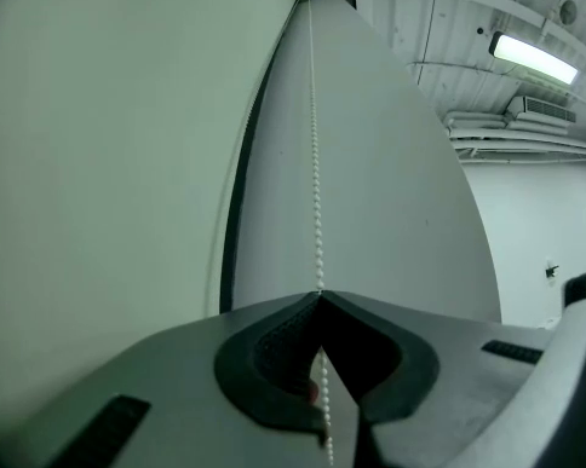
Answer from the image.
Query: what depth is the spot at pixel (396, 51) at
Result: roughly 34.6 inches
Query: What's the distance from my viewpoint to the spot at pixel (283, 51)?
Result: roughly 10.5 inches
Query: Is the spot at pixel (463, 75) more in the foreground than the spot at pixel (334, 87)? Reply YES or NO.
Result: NO
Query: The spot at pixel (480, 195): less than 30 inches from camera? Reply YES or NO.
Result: NO
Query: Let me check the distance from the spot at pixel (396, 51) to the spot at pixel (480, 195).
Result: roughly 72.9 inches
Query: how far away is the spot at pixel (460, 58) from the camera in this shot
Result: roughly 28.7 inches
